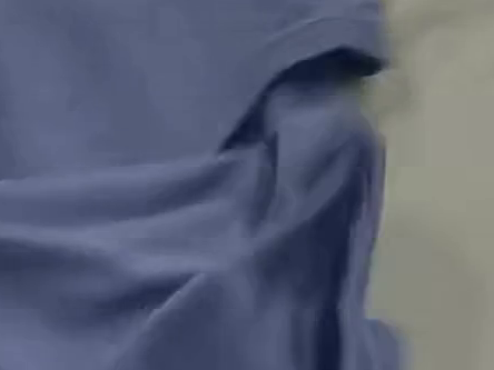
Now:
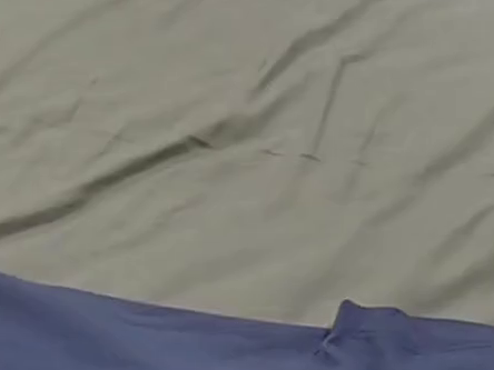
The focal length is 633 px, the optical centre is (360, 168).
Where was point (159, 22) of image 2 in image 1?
out of view
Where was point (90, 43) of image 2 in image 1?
out of view
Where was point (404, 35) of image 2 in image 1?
out of view
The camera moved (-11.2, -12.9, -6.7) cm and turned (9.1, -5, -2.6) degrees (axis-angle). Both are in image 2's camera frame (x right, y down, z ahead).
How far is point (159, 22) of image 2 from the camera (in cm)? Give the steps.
Same point in image 1: out of view, so can't triangulate
Estimated depth ≈ 61.8 cm
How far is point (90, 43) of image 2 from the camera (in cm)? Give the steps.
Same point in image 1: out of view, so can't triangulate
Estimated depth ≈ 57.6 cm
